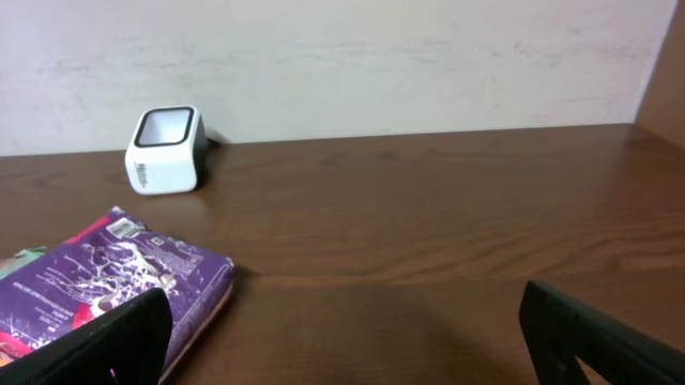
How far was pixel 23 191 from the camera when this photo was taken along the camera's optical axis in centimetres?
49.5

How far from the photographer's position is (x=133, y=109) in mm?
571

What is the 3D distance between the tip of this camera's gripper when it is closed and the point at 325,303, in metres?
0.219

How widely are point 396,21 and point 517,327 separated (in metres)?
0.449

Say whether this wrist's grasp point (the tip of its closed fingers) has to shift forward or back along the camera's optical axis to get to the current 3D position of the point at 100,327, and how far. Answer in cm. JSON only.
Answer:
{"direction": "back", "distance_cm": 2.3}

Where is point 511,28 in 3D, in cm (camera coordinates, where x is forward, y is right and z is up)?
(54.1, 27.0, 25.6)

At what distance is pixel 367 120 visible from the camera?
0.605 meters

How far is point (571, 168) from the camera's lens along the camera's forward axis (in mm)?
493

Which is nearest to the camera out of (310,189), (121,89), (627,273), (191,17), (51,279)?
(51,279)

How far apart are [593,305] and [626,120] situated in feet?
1.694

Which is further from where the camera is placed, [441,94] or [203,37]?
[441,94]

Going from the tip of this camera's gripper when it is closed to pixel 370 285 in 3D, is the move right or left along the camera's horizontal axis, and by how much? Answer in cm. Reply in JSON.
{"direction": "right", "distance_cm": 2.9}

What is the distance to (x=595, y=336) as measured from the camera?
0.223 feet

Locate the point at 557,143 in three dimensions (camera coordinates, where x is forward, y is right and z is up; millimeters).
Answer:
(564, 357, 77)

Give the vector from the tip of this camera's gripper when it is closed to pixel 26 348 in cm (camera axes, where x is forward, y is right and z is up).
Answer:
(10.2, -17.8, -5.5)

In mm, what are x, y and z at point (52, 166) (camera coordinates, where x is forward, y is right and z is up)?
(563, -469, 41)

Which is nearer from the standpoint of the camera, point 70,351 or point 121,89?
point 70,351

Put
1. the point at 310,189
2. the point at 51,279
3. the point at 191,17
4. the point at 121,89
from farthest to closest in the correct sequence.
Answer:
1. the point at 121,89
2. the point at 191,17
3. the point at 310,189
4. the point at 51,279

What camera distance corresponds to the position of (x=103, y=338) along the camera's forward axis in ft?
0.229

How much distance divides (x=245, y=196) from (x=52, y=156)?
40.4 centimetres

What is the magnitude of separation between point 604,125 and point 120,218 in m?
0.756

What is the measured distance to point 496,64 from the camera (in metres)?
0.569

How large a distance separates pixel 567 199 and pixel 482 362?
27.5 cm

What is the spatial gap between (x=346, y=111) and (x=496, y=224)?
315mm

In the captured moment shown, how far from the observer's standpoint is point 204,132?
1.788ft

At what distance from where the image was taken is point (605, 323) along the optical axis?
0.069 metres

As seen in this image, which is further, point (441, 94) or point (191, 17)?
point (441, 94)
